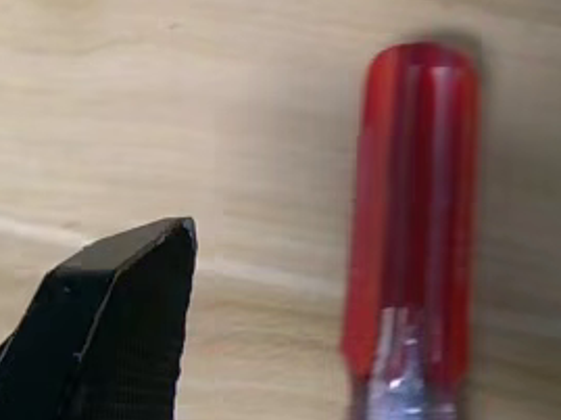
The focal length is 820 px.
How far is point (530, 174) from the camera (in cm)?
17.8
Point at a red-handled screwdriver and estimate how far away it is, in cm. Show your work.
Location: (403, 276)
Opposite edges: (343, 350), (468, 360)
Size in the image = √((468 − 343)² + (360 − 350)²) = 125 px
Real size ≈ 2.3 cm
Depth = focal length × real size ÷ size in the image = 820 × 2.3 ÷ 125 = 15.1 cm
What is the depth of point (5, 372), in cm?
6.7
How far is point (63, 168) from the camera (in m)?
0.176
